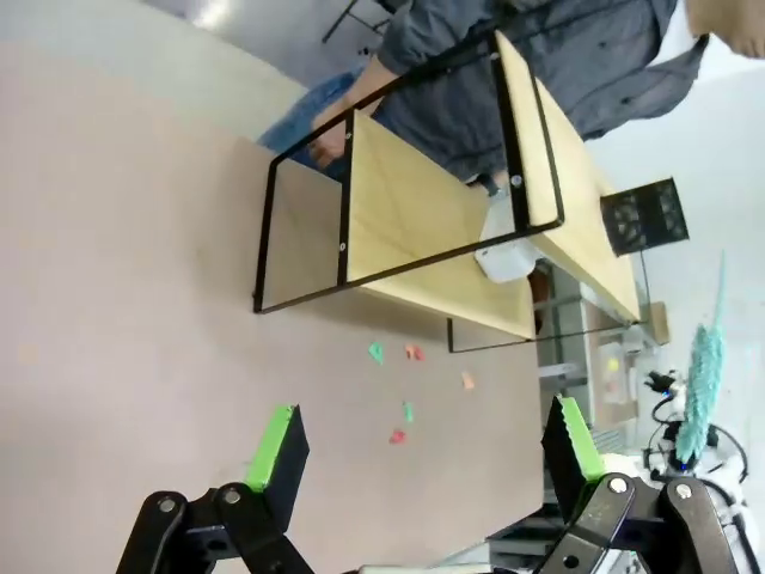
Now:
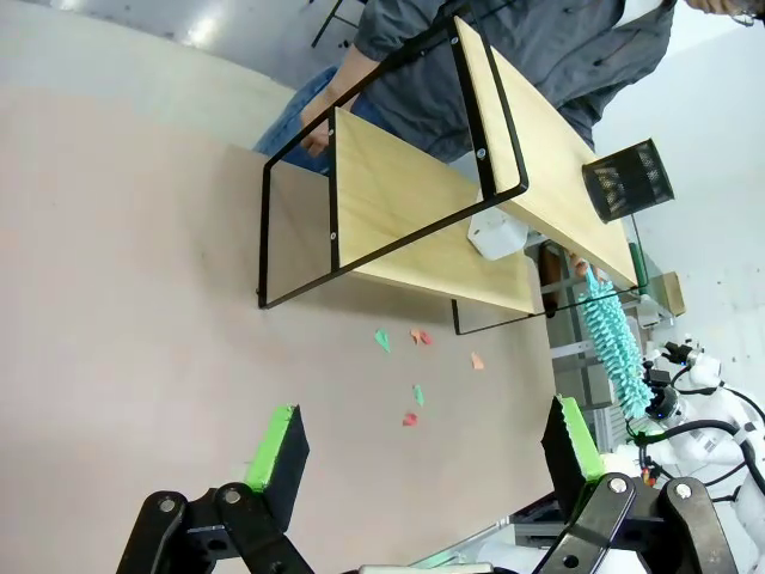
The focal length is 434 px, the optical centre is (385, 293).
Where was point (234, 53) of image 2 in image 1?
[244, 39]
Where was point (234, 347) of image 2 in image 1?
[226, 352]
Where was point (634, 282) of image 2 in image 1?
[636, 317]
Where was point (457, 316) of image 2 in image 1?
[451, 334]
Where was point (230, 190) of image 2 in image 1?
[233, 185]
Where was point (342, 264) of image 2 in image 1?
[350, 279]
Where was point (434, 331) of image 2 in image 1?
[428, 348]
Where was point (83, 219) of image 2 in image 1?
[76, 202]
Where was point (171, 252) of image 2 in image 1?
[167, 246]
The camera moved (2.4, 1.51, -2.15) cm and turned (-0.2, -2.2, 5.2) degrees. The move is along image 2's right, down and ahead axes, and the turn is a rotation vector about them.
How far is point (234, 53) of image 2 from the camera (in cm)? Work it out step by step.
Match in image 1: (244, 39)
Lens distortion: too large to triangulate
Depth by eye ≈ 166.3 cm
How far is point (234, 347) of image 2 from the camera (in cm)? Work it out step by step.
Match in image 1: (226, 352)
Lens distortion: too large to triangulate
Depth by eye ≈ 48.6 cm
